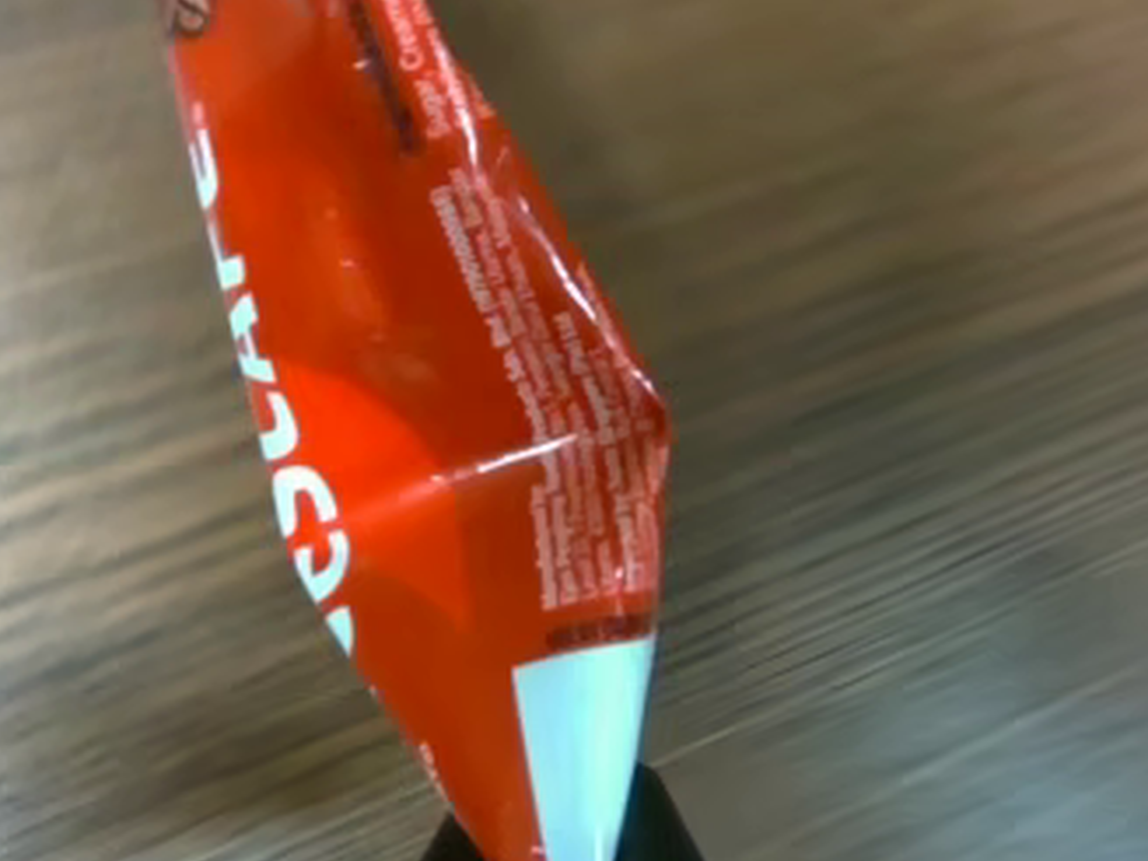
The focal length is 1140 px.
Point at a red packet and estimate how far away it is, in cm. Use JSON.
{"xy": [463, 421], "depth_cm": 7.8}
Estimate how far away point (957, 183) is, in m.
0.12
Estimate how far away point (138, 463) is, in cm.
10.0
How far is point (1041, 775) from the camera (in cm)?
13.7
